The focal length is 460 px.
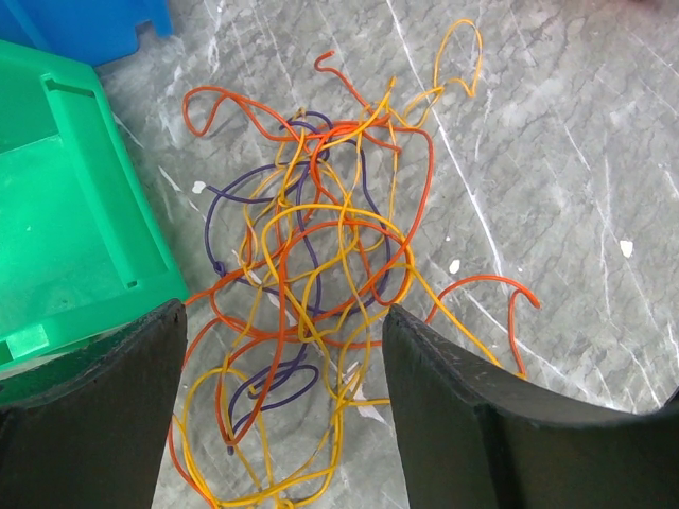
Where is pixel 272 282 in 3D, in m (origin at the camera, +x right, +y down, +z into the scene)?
(-0.035, 0.014, 0.231)

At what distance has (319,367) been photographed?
0.23 meters

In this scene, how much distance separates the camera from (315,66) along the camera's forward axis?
0.848 ft

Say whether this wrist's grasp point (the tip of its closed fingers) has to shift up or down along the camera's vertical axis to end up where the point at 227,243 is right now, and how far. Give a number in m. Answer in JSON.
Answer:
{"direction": "up", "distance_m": 0.024}

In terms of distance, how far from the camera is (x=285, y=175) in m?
0.24

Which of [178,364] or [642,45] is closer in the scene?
[178,364]

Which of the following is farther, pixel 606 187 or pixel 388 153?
pixel 606 187

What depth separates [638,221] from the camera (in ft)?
0.92

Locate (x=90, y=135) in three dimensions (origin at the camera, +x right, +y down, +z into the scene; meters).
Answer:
(-0.107, -0.051, 0.187)

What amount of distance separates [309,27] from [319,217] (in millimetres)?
113

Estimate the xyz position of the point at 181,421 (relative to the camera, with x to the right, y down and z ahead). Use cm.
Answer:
(-7.5, 7.9, 21.1)

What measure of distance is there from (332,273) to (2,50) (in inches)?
6.70

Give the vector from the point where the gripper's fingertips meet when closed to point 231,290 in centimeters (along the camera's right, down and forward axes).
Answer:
(-3.6, -0.1, 7.9)

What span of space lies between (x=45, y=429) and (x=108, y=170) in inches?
5.83

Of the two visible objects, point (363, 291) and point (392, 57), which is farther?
point (392, 57)

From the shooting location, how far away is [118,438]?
9.0 centimetres

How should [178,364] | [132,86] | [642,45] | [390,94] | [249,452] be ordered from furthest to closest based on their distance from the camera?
[642,45] → [390,94] → [132,86] → [249,452] → [178,364]

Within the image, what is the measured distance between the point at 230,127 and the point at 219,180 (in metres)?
0.03

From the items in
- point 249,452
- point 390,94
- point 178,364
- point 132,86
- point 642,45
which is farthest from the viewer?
point 642,45

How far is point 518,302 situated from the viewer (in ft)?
0.84

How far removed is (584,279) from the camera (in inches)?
10.52

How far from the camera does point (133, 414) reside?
0.321ft

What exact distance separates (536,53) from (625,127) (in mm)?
71

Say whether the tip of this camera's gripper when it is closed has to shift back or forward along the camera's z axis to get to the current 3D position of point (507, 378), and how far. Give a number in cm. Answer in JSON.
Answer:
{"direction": "back", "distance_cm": 5.7}

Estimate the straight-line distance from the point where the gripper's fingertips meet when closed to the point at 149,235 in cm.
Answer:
8.0

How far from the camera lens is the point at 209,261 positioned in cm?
22.7

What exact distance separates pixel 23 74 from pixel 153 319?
0.13 metres
